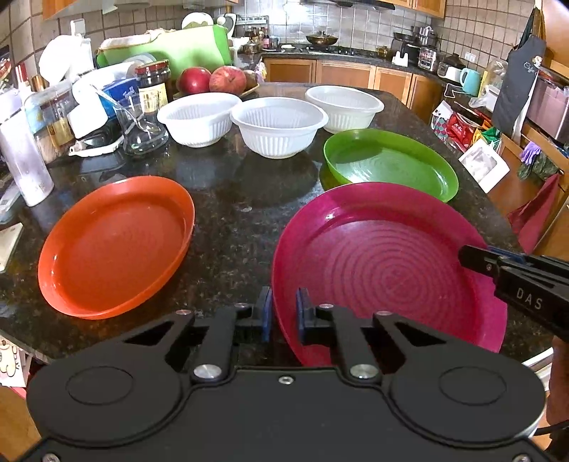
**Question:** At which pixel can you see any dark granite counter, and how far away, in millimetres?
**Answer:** (235,213), 266 mm

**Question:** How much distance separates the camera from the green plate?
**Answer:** 338 mm.

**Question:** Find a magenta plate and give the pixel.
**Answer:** (384,263)

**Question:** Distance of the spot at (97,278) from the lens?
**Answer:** 199 mm.

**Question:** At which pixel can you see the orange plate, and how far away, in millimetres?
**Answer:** (114,245), 227 mm

